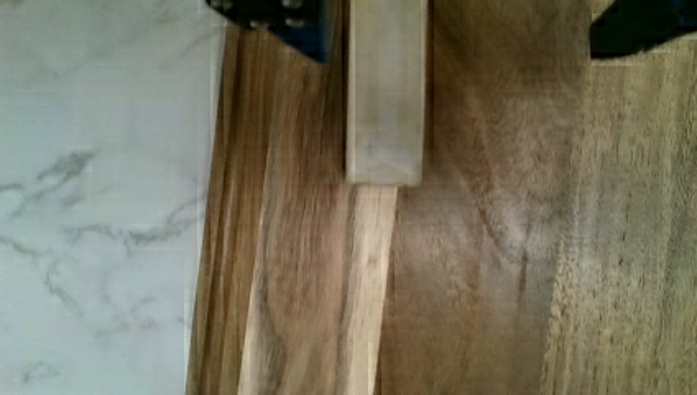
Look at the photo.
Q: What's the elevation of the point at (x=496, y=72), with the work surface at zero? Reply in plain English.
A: Measured up from the work surface, the point at (x=496, y=72) is at 0.015 meters.
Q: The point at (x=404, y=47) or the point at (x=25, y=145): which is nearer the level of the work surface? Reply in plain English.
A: The one that's lower is the point at (x=25, y=145).
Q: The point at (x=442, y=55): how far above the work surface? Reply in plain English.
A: The point at (x=442, y=55) is 0.016 meters above the work surface.
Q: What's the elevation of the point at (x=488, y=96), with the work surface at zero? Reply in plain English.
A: Measured up from the work surface, the point at (x=488, y=96) is at 0.015 meters.
